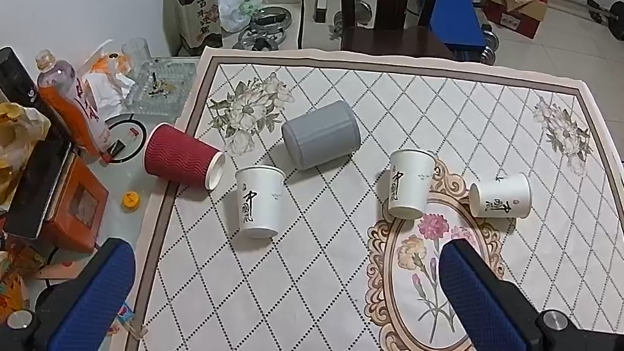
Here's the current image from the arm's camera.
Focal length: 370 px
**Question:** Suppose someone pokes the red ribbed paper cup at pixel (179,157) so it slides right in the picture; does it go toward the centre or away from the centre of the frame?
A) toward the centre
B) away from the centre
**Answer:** A) toward the centre

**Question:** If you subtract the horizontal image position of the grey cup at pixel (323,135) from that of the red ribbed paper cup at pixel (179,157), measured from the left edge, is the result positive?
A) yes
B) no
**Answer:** B) no

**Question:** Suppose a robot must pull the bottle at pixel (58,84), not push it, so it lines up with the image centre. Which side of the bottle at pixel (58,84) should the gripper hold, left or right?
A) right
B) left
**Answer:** A) right

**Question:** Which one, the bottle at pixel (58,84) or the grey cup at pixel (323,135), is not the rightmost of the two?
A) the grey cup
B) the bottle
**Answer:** B) the bottle

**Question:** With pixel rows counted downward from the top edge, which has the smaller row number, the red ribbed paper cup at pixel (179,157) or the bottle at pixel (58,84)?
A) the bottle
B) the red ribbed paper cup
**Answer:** A) the bottle

